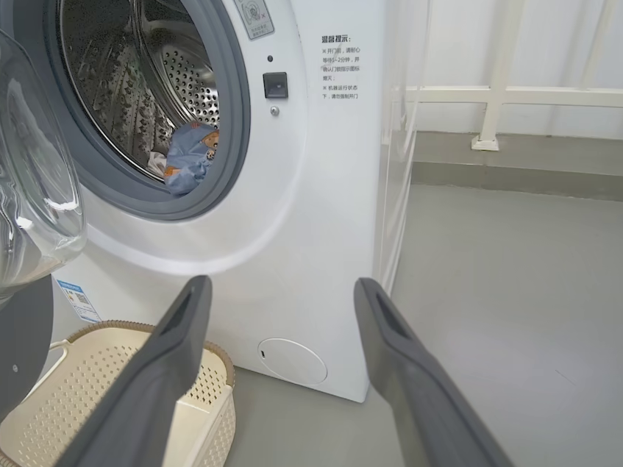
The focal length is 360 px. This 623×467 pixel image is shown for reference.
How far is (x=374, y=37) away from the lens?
251 mm

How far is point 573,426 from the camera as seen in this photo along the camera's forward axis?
51.3cm

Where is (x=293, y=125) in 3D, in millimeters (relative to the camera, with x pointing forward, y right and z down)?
(317, -16, -96)

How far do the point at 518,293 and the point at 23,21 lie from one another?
83.3cm

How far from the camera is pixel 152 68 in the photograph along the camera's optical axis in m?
0.617

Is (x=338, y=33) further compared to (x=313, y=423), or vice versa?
(x=313, y=423)

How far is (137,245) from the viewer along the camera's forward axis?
1.568ft

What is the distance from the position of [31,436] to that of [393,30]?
60.6cm

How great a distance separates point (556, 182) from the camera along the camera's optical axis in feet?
3.035

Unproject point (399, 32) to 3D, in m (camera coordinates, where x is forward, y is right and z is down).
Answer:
(0.300, 0.072, -0.166)

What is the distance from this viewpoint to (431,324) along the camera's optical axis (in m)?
0.644

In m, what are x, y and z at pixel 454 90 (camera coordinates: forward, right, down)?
(0.948, 0.363, -0.365)

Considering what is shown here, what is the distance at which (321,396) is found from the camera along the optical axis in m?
0.540

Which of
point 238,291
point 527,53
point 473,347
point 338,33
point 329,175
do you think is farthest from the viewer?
point 527,53

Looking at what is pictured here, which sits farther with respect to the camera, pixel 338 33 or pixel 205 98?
pixel 205 98

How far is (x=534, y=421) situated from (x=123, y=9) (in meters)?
0.860

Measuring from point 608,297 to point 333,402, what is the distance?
533 millimetres

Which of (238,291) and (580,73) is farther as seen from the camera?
(580,73)

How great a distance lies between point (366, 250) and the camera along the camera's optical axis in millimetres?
359

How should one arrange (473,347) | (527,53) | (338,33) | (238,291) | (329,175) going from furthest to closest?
(527,53) > (473,347) > (238,291) > (329,175) > (338,33)

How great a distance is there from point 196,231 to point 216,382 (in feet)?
0.687

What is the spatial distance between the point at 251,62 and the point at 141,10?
16.32 inches

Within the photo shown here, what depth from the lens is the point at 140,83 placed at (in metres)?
0.599
